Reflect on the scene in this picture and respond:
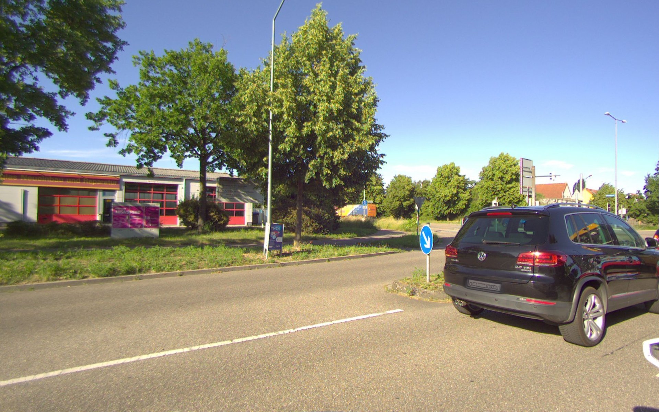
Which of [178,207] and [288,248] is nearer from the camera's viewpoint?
[288,248]

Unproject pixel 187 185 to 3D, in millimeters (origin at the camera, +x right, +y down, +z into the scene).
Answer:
(-12648, -1928, 29522)

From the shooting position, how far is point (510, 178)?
6057 centimetres

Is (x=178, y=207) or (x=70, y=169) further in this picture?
(x=70, y=169)

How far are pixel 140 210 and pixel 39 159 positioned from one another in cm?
1825

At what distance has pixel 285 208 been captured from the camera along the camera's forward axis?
22.4 m

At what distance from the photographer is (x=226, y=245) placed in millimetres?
13525

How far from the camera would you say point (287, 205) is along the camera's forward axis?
71.2ft

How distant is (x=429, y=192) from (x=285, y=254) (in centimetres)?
6439

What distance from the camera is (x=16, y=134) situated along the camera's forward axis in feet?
49.4

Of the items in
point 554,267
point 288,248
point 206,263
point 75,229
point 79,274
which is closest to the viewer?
point 554,267

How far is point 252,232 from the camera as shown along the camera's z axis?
63.5 ft

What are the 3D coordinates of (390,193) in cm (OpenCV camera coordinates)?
(1364, -338, 7910)

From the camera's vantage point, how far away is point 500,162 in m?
60.5

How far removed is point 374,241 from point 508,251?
15.2 meters

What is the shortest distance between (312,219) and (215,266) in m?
12.3

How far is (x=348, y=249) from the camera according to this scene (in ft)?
46.6

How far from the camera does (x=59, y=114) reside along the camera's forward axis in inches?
394

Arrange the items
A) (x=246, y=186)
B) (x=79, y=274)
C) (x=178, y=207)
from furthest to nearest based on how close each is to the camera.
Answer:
(x=246, y=186)
(x=178, y=207)
(x=79, y=274)

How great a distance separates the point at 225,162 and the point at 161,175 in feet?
39.0

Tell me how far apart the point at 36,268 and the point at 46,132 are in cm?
1137

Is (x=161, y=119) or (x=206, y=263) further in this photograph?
(x=161, y=119)

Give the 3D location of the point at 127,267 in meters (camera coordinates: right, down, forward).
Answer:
(-5.32, 1.48, 8.81)
